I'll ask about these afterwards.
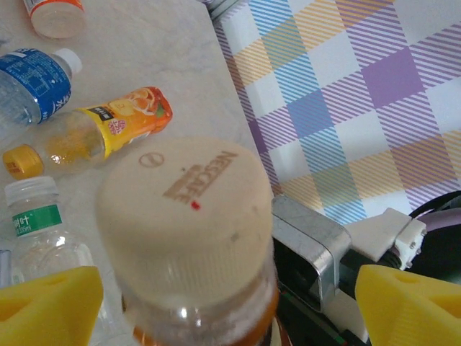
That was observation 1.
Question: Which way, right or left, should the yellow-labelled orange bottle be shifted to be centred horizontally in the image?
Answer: right

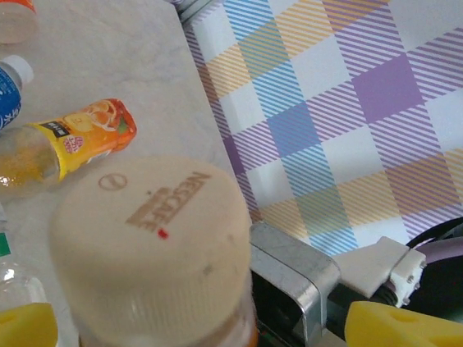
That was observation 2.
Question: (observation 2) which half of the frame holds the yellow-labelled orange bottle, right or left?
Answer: left

